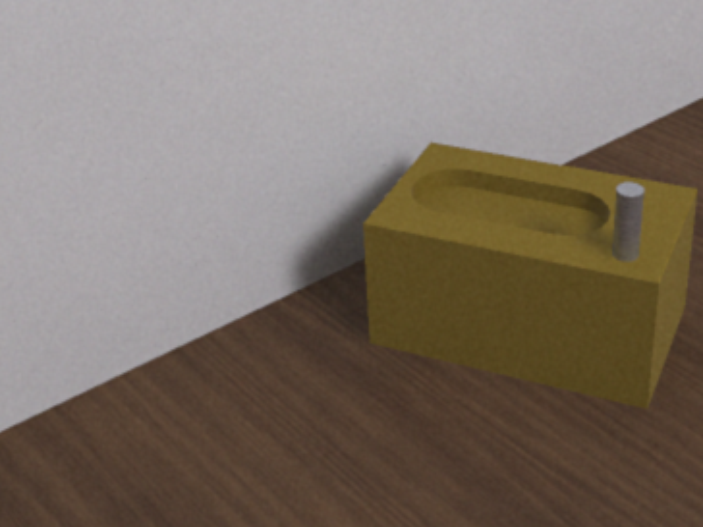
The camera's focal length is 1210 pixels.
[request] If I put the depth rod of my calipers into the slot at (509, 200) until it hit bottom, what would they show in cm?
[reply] 0.8
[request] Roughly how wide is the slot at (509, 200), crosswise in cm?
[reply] 3.1
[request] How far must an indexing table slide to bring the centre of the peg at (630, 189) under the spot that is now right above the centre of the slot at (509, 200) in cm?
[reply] 5.1
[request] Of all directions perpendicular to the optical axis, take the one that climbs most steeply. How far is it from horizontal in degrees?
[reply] 56
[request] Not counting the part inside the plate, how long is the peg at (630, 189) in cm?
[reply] 2.5
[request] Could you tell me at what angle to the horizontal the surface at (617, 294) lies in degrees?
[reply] 90
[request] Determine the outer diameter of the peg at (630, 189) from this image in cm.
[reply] 0.9
